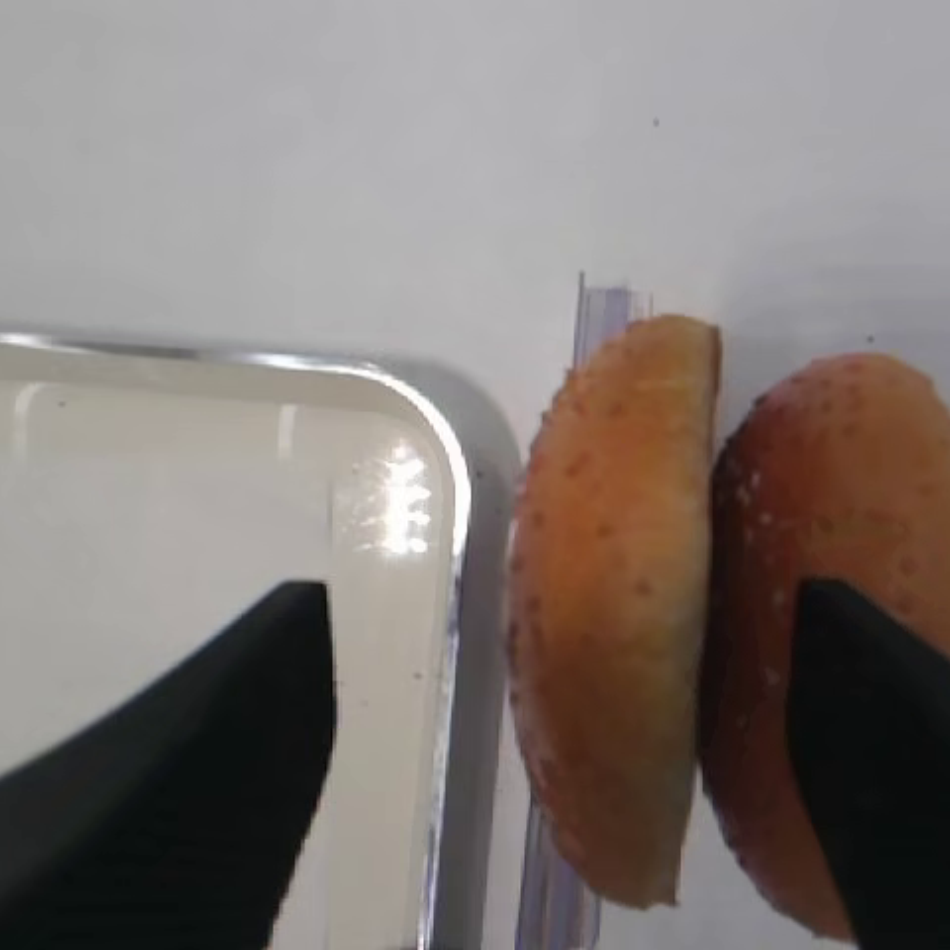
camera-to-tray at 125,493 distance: 234 mm
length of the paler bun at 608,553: 78 mm
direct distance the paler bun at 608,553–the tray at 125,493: 160 mm
